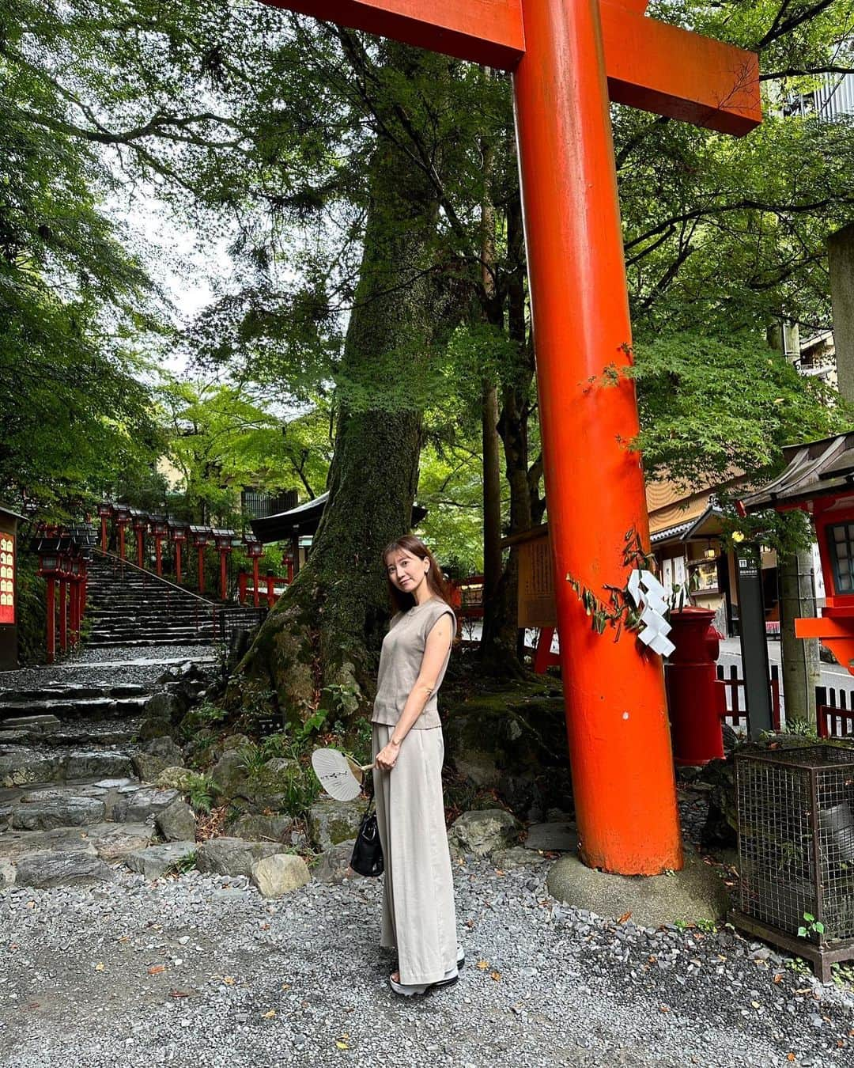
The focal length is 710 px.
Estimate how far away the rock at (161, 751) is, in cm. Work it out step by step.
Opposite edges: (144, 744), (183, 764)
True size ~ 40.9 cm
Apparent size = sqrt((183 - 144)**2 + (764 - 744)**2) = 44 px
Depth = focal length * true size / apparent size = 710 * 40.9 / 44 = 660.0 cm
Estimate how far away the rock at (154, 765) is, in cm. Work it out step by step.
Opposite edges: (133, 756), (156, 780)
True size ~ 29.4 cm
Apparent size = sqrt((156 - 133)**2 + (780 - 756)**2) = 33 px
Depth = focal length * true size / apparent size = 710 * 29.4 / 33 = 632.5 cm
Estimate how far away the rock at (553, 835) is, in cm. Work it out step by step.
Opposite edges: (524, 838), (577, 838)
True size ~ 34.0 cm
Apparent size = 577 - 524 = 53 px
Depth = focal length * true size / apparent size = 710 * 34.0 / 53 = 455.5 cm
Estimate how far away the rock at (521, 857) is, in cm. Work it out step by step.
Opposite edges: (490, 858), (546, 858)
True size ~ 33.7 cm
Apparent size = 546 - 490 = 56 px
Depth = focal length * true size / apparent size = 710 * 33.7 / 56 = 427.3 cm
